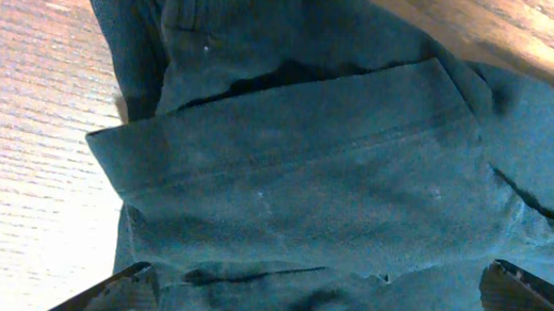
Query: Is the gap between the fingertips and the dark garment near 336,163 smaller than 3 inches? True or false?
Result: true
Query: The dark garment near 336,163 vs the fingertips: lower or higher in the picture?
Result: higher
